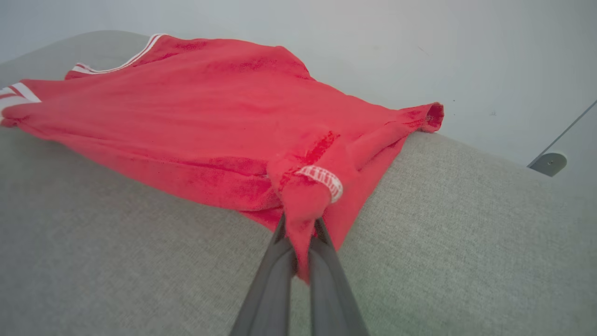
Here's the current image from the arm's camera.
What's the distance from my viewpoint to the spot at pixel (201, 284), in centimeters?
The depth is 14.4 cm.
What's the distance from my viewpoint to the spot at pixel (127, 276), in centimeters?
The depth is 14.6 cm.
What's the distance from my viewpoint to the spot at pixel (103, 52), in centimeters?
The depth is 37.0 cm.
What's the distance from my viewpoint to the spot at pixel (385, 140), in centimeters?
The depth is 21.8 cm.
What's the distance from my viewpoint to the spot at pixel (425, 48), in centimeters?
The depth is 37.4 cm.
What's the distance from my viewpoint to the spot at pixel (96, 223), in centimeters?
The depth is 16.8 cm.
